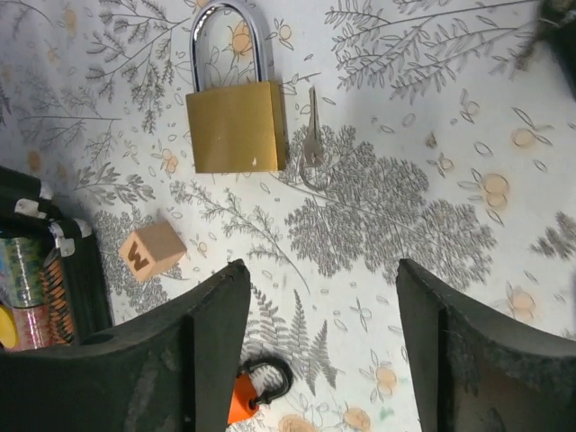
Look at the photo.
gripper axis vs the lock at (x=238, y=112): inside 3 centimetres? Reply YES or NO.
NO
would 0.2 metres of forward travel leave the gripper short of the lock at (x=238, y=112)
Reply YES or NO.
NO
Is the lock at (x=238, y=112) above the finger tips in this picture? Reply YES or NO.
YES
